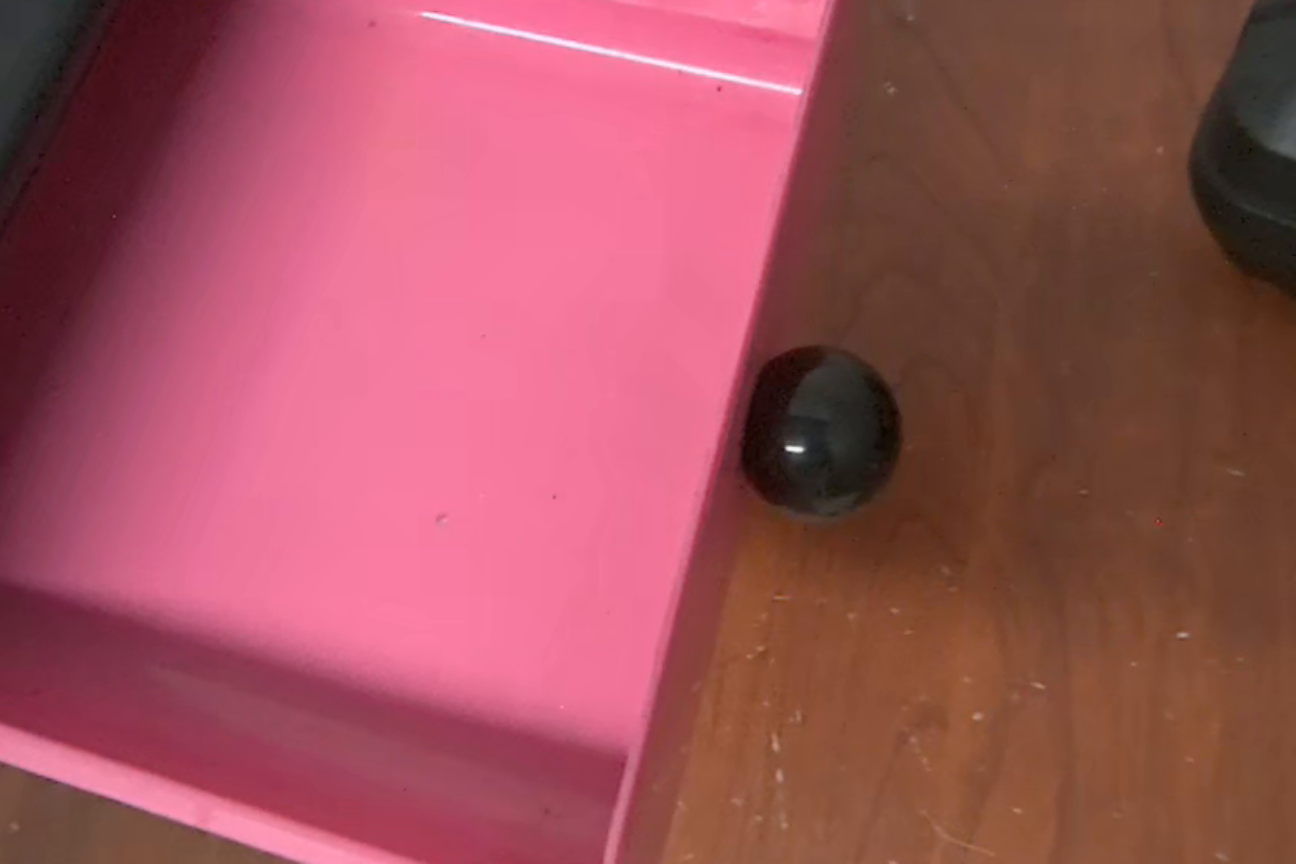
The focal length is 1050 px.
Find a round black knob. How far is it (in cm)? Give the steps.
Location: (820, 421)
Edges: (747, 415), (898, 452)
Size in the image = sqrt((898 - 747)**2 + (452 - 415)**2) = 155 px
Real size ~ 2.7 cm
Depth = focal length * real size / size in the image = 1050 * 2.7 / 155 = 18.3 cm
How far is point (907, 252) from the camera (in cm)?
32.4
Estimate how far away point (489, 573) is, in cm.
19.8
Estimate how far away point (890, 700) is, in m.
0.28
